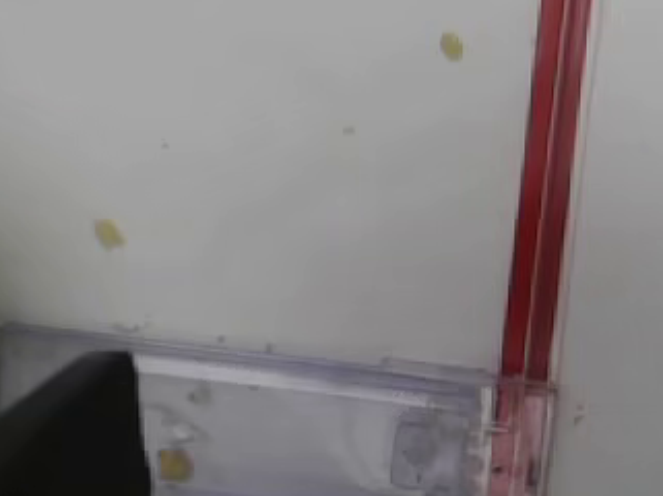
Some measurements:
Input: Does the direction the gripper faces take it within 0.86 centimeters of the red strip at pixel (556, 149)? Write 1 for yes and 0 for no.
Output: 0
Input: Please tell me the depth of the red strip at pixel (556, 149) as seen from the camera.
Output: roughly 20.4 centimeters
